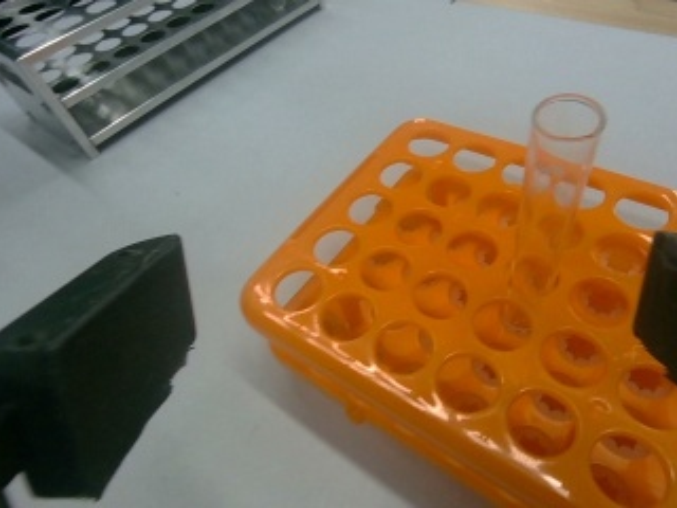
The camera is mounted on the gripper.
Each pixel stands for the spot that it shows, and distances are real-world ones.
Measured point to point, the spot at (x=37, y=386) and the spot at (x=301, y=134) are 0.266 meters apart.
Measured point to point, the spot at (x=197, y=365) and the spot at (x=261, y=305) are 0.066 meters apart.
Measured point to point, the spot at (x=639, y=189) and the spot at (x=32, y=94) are 0.353 meters apart.
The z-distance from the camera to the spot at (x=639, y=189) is 0.161 meters.
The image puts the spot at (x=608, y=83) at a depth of 0.280 meters.
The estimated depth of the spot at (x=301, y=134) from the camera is 0.306 meters.
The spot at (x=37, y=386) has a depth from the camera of 0.058 meters.
